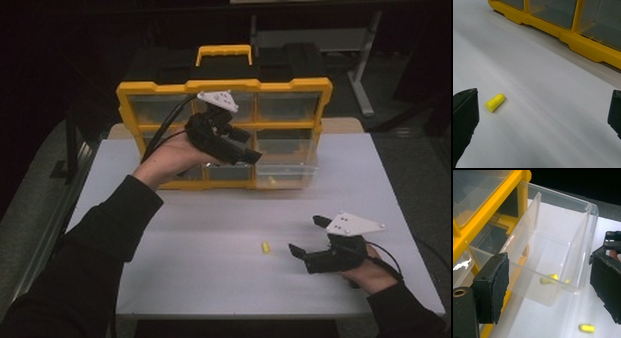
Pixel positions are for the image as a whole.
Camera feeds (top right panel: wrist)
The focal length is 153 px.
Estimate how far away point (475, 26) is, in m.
0.337
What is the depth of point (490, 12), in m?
0.397
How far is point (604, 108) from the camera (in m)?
0.174
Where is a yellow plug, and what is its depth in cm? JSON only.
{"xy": [495, 102], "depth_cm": 17.0}
